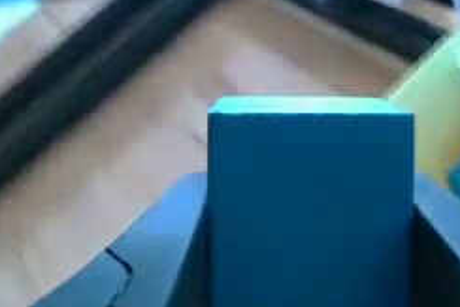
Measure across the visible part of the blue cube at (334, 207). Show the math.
True size ≈ 2.9 cm
Opposite edges: (209, 206), (412, 209)
Size in pixels = √((412 − 209)² + (209 − 206)²) = 203 px
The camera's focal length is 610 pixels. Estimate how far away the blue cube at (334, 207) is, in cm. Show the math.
Distance from the camera = focal length × true size ÷ size in pixels = 610 × 2.9 ÷ 203 = 8.7 cm
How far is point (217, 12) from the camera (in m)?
0.46
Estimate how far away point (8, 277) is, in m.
0.38
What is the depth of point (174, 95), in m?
0.42
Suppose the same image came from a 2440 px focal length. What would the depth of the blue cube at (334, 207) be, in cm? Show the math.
Distance from the camera = focal length × true size ÷ size in pixels = 2440 × 2.9 ÷ 203 = 34.9 cm
